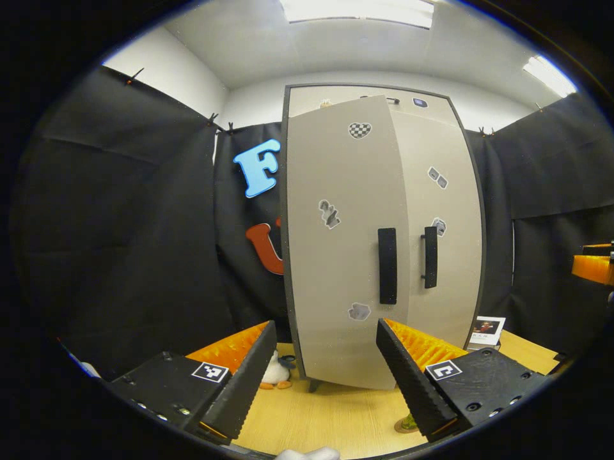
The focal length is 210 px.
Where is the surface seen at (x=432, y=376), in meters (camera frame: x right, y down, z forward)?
(0.048, 0.067, 0.050)

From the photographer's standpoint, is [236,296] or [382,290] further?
[236,296]

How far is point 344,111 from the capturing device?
1.124ft

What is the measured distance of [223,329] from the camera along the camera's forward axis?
3.034 ft

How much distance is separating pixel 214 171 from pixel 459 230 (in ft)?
3.651

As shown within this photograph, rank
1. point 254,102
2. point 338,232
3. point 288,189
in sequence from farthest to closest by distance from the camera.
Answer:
point 254,102, point 288,189, point 338,232

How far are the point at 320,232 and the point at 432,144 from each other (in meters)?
0.305

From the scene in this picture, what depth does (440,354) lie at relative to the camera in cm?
7.1

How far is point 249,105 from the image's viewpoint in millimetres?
1396

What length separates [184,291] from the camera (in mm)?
743

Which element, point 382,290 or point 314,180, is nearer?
point 382,290

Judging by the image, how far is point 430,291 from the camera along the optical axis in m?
0.329

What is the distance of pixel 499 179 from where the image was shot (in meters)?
0.782

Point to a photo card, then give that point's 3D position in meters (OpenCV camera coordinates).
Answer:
[486,328], at (0.660, 0.426, 0.462)

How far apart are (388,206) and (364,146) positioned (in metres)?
0.127

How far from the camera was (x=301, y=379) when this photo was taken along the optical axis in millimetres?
467

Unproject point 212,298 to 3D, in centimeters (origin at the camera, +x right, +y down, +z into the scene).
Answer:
(-48.1, 37.7, 90.7)

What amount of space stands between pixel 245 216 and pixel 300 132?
28.49 inches
